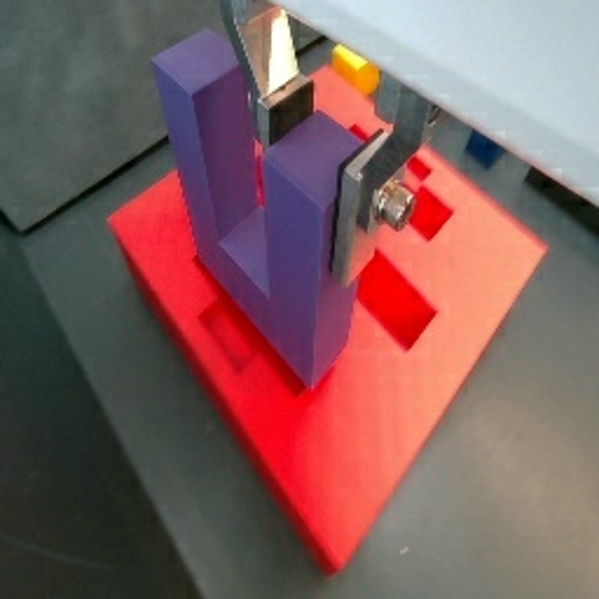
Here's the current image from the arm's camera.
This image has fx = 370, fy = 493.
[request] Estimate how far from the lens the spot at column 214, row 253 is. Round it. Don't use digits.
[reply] twenty-two centimetres
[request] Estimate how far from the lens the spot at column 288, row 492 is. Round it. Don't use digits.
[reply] nineteen centimetres
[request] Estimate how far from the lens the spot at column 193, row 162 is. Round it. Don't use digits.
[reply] eighteen centimetres
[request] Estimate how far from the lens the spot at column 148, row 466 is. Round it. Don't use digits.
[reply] twenty-four centimetres
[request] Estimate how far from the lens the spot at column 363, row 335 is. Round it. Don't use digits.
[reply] twenty-three centimetres
